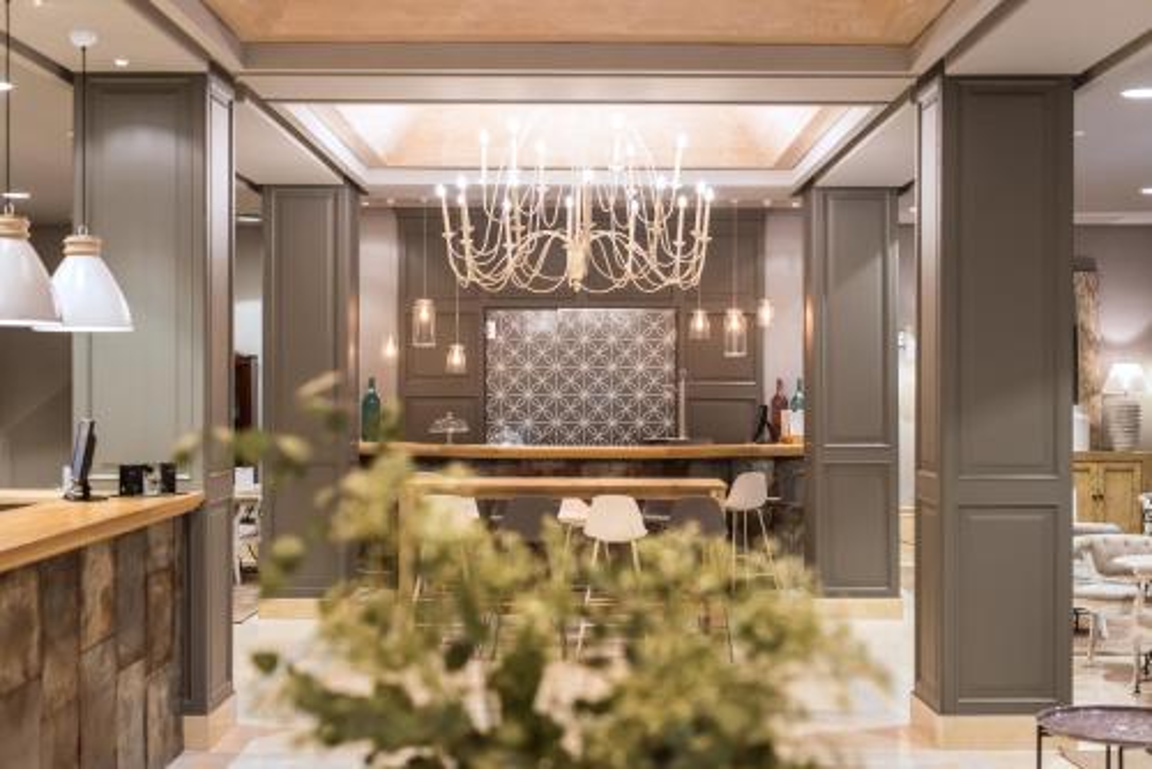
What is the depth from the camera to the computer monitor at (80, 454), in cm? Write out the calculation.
Opposite edges: (85, 417), (77, 500)
True size across the view: about 33.4 cm
Apparent size = sqrt((85 - 77)^2 + (500 - 417)^2) = 83 px
Focal length: about 1370 px
Depth = focal length * true size / apparent size = 1370 * 33.4 / 83 = 551.3 cm
